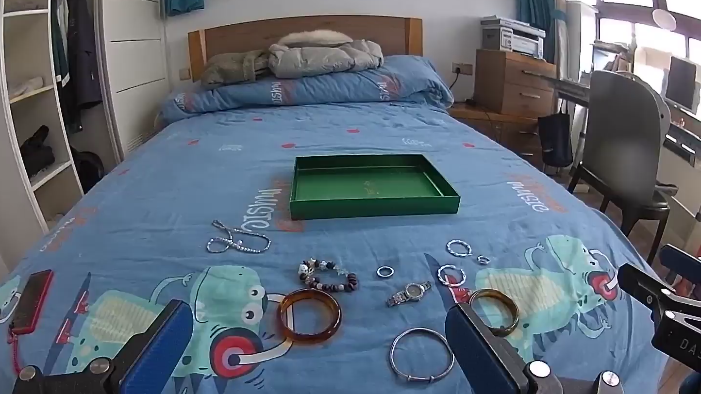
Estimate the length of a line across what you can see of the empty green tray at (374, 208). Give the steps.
Actual size ≈ 31.4 cm
Edge pixels: (292, 188), (447, 182)
Size in pixels = √((447 − 292)² + (188 − 182)²) = 155 px
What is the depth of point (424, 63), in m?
1.555
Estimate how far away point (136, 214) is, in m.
0.554
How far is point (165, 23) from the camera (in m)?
1.579
